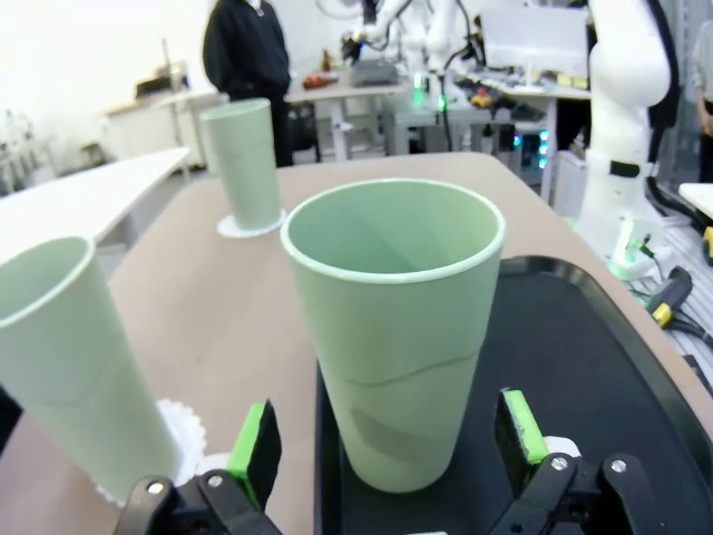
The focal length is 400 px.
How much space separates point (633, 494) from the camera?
6.9 centimetres

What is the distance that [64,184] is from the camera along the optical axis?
38.42 inches

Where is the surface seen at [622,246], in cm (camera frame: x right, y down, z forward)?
(45.6, -4.7, 59.2)

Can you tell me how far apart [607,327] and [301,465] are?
0.905ft

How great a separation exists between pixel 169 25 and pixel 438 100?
140.76 inches

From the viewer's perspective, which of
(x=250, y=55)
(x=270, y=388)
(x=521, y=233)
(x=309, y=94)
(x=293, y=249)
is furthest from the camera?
(x=250, y=55)

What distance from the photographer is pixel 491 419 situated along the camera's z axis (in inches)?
9.89

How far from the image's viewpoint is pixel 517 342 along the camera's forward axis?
0.309 m

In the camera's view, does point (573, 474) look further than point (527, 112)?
No

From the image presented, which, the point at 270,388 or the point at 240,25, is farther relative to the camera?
the point at 240,25

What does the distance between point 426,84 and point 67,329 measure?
2.225 metres

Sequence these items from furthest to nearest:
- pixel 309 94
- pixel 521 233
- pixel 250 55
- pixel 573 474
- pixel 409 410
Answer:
pixel 250 55 → pixel 309 94 → pixel 521 233 → pixel 409 410 → pixel 573 474

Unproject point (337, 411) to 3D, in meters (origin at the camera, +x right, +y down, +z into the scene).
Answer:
(-0.009, 0.067, 0.190)

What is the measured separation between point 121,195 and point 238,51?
4.847 feet

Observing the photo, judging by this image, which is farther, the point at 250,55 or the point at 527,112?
the point at 527,112

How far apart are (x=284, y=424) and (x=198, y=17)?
3631 mm

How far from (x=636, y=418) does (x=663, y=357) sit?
0.254 feet

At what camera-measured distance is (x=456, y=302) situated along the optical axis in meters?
0.130

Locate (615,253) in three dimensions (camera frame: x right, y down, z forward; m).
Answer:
(0.449, -0.036, 0.604)

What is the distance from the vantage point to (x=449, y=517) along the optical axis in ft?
0.648

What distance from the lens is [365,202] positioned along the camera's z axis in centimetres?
19.2

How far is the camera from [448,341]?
0.459 feet

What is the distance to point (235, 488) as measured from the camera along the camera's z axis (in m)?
0.089
